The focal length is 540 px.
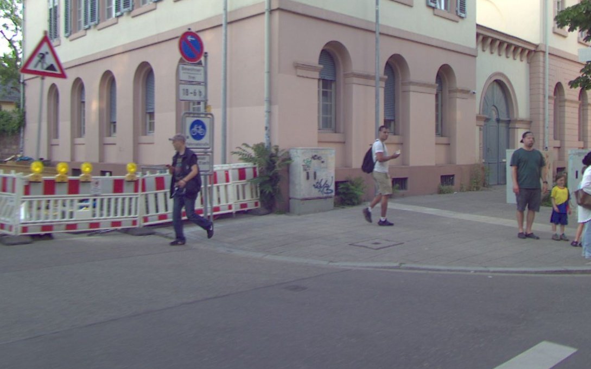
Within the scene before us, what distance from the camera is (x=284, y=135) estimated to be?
475 inches

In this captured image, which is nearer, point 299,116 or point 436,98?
point 299,116

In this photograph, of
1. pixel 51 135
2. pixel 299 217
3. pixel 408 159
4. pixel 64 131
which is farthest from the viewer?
pixel 51 135

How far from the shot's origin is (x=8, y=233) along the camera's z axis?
8.57 meters

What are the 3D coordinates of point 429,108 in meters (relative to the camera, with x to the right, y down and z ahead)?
(3.96, -2.20, 16.18)

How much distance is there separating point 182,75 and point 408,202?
6.78m

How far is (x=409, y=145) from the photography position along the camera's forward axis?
1571 cm

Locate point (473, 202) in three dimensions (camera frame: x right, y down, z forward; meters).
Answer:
(4.57, 0.44, 14.28)

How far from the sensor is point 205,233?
9544 millimetres

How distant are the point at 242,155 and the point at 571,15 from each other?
921cm

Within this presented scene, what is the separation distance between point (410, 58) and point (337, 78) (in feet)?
9.25

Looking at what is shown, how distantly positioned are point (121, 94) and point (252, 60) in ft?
21.4

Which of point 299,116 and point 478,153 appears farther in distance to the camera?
point 478,153

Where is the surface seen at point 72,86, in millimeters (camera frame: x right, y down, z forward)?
(-8480, -3582, 19881)

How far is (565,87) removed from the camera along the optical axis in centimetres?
2429

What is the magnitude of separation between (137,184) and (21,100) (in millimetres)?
17133

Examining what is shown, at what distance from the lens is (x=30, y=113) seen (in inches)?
905

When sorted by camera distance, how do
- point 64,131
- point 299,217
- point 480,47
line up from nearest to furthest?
point 299,217 → point 480,47 → point 64,131

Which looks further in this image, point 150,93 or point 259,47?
point 150,93

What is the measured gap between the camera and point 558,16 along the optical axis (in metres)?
14.2

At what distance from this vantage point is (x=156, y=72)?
1546 centimetres

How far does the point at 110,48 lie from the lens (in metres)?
17.4

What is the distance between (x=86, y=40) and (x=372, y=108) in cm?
1102
